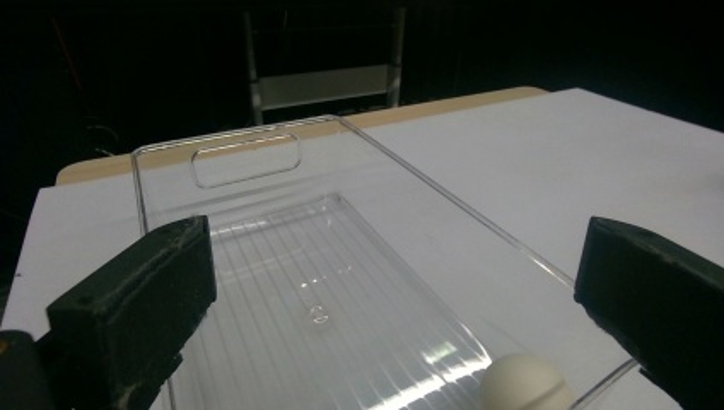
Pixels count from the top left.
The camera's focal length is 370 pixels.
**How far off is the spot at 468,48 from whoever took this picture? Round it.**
171 cm.

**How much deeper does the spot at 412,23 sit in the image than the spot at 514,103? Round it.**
126 cm.

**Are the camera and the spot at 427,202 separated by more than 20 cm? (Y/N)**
Y.

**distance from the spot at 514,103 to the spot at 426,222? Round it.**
38 cm.

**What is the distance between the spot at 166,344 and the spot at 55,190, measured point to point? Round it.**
37 cm.

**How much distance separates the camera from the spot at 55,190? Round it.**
34 cm.

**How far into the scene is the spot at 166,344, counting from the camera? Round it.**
7 cm.

